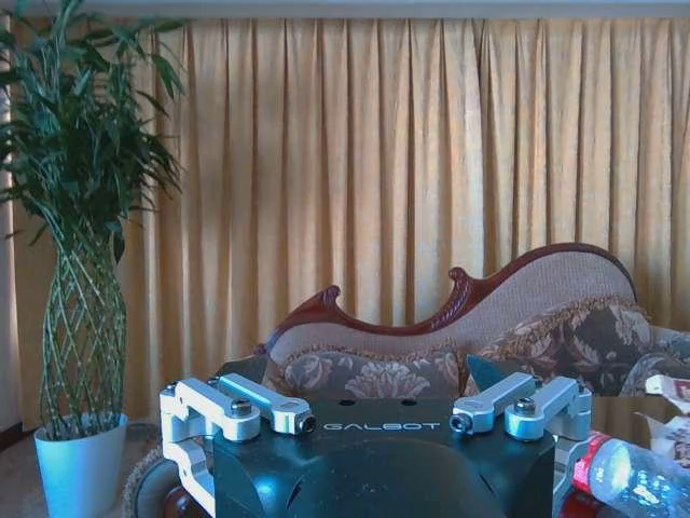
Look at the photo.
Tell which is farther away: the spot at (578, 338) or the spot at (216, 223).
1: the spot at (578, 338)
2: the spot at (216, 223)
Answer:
2
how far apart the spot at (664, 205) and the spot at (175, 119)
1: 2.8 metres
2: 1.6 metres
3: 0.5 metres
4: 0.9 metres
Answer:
1
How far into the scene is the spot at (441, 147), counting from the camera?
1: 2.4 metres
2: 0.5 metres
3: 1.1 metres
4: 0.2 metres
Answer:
1
